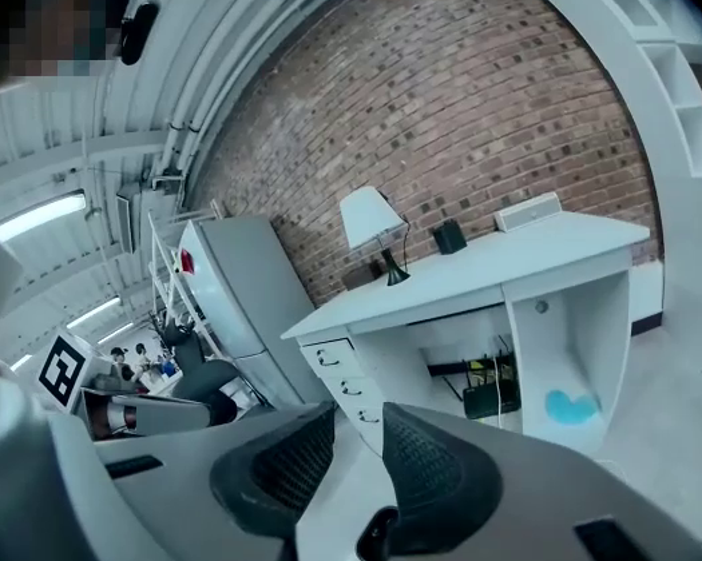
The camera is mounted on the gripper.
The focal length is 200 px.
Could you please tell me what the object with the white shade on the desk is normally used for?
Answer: Lighting up a room
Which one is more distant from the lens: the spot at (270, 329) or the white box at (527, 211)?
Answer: the spot at (270, 329)
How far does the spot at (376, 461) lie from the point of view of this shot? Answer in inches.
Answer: 29.3 inches
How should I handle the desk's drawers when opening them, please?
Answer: Pull each drawer out gently by its dark handle.
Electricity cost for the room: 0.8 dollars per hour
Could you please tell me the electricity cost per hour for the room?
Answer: The electricity cost for the room is 0.8 dollars per hour.
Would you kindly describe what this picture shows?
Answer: A robot gripper's view shows a white desk with a lamp against a brick wall, with a tall fridge-like cabinet to the left and people in the background.
